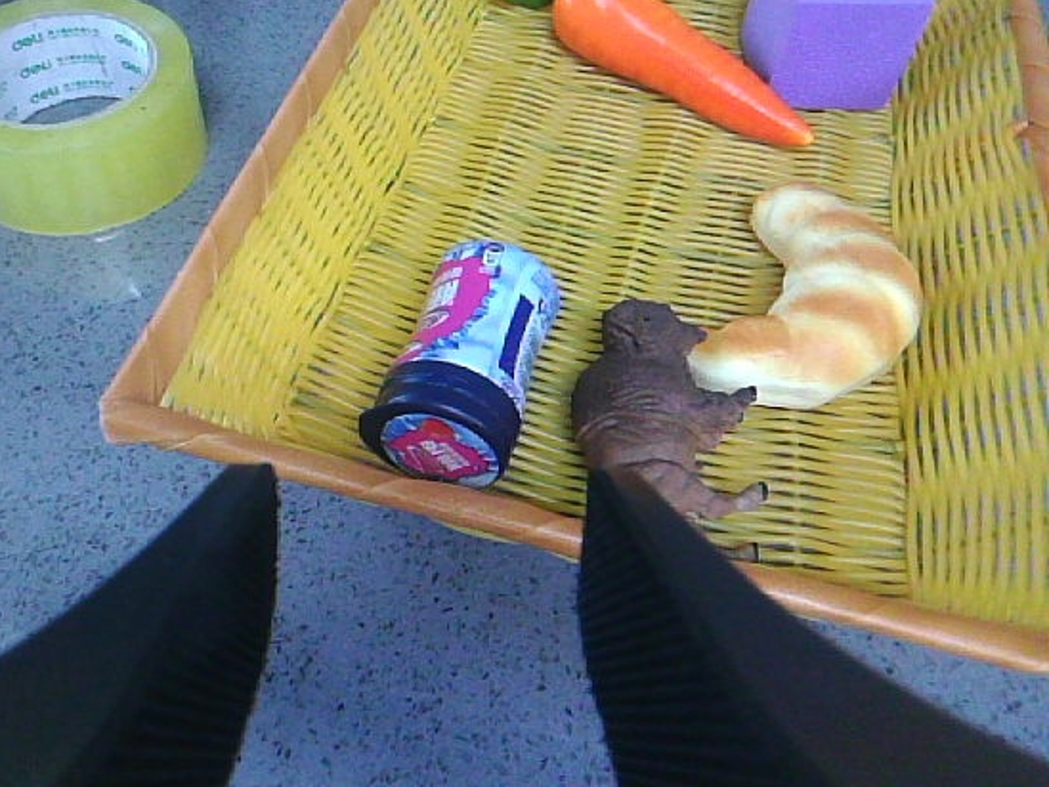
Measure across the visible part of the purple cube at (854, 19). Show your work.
Physical span ≈ 8.1 cm
Edge pixels: (746, 17), (928, 22)
Span in pixels = √((928 - 746)² + (22 - 17)²) = 182 px
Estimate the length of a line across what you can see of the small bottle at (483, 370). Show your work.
Physical span ≈ 4.1 cm
Edge pixels: (412, 335), (523, 390)
Span in pixels = √((523 - 412)² + (390 - 335)²) = 124 px
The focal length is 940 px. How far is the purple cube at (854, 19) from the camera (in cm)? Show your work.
Depth = focal length · physical span / span in pixels = 940 · 8.1 / 182 = 41.8 cm
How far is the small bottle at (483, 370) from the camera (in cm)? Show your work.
Depth = focal length · physical span / span in pixels = 940 · 4.1 / 124 = 31.1 cm
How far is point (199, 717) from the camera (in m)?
0.063
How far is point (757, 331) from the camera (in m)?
0.336
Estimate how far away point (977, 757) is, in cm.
6.1
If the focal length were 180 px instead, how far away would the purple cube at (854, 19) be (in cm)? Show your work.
Depth = focal length · physical span / span in pixels = 180 · 8.1 / 182 = 8.0 cm
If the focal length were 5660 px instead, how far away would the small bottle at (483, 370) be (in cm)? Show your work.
Depth = focal length · physical span / span in pixels = 5660 · 4.1 / 124 = 187.1 cm
